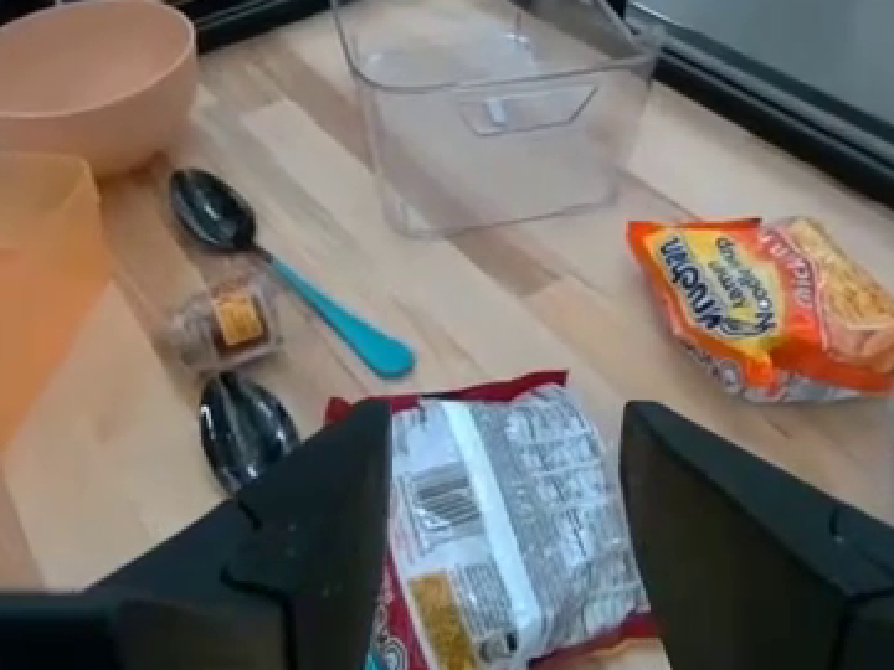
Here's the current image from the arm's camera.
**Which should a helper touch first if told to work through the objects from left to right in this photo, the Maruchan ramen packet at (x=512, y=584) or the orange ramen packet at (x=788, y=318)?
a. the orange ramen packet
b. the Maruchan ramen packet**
b.

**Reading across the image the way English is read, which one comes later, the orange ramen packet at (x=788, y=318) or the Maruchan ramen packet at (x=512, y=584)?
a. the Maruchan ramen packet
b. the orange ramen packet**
b.

